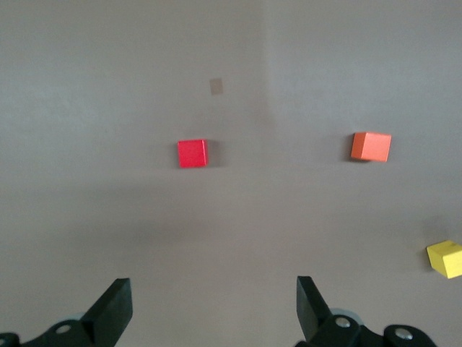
Query: Is it wrong to say the orange block near x=371, y=146 isn't to the left of the red block near x=193, y=155?
Result: no
Query: To crop this photo so the orange block near x=371, y=146 stays in but the red block near x=193, y=155 is cut off, which side should I trim from, left or right?
Result: left
